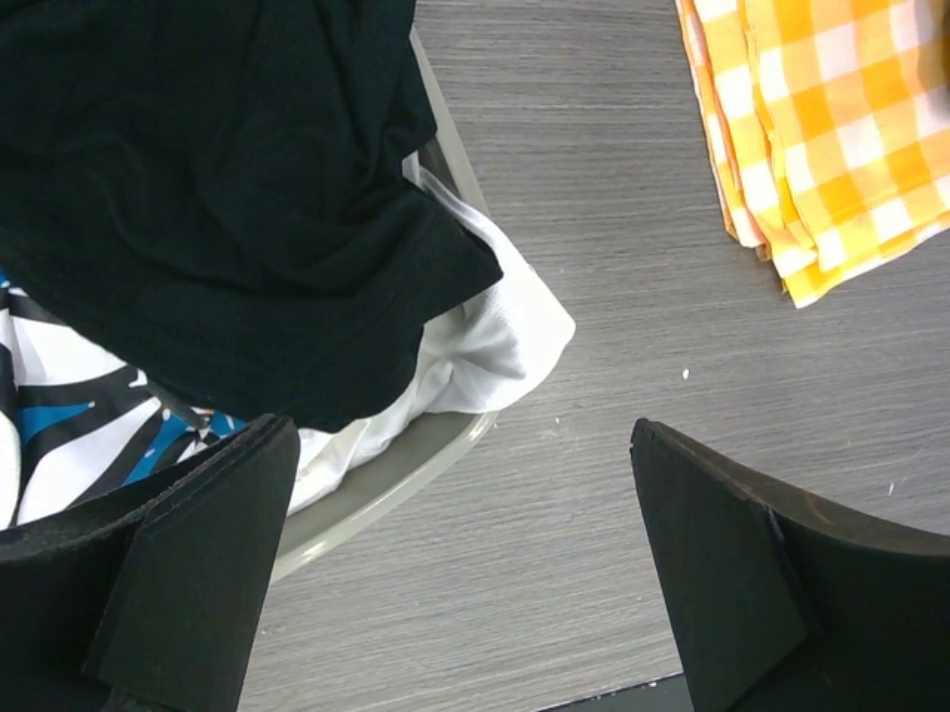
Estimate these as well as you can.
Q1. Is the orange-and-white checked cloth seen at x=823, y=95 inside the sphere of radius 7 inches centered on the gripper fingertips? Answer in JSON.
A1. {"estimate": false}

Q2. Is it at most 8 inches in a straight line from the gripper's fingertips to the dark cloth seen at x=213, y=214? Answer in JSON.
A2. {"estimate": true}

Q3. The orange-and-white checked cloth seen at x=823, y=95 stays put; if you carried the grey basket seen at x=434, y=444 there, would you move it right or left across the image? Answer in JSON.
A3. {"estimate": "right"}

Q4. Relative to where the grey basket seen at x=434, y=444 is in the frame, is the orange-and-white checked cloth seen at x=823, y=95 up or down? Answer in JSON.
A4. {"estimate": "up"}

